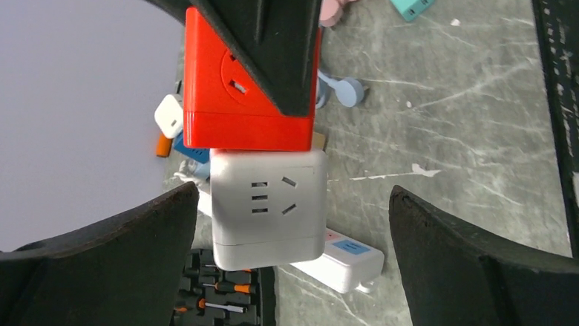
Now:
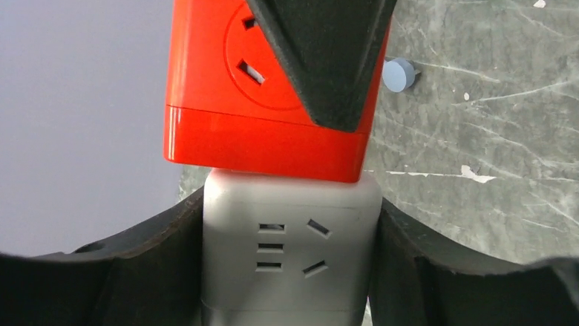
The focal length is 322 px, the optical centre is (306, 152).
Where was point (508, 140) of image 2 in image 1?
[446, 137]
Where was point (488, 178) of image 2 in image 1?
[435, 172]
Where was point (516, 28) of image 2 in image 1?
[440, 43]
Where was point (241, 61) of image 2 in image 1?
moved
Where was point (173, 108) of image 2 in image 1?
moved
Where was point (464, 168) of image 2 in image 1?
[414, 166]
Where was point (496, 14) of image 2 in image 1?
[424, 33]
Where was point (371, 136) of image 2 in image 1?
[333, 148]
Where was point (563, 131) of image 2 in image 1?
[487, 124]
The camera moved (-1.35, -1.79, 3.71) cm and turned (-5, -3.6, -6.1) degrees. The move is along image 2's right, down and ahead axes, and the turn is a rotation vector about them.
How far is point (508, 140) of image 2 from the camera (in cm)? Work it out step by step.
Match in image 1: (446, 137)
Lens distortion: small
With the camera's turn undone = (446, 137) rotated by (5, 3.6, 6.1) degrees = (474, 124)
Disparity in x = 474 − 508 = -34 px
Pixels from centre = 474 − 306 = 168 px
Depth = (focal length × move right − pixels from centre × move ahead) ÷ disparity = (322 × (-1.35) − 168 × 3.71) ÷ (-34) = (-434.7 − 623.28) ÷ (-34) = -1057.98 ÷ (-34) = 31.1 cm
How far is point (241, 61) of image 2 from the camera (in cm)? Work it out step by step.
Match in image 1: it moved, so can't triangulate
Estimated depth ≈ 8.6 cm
